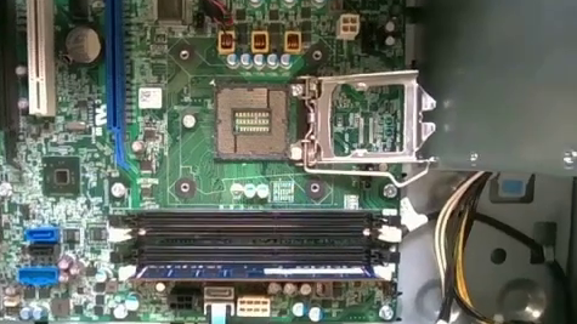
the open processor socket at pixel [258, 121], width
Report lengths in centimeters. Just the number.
4.1
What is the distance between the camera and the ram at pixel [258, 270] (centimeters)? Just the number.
26.6
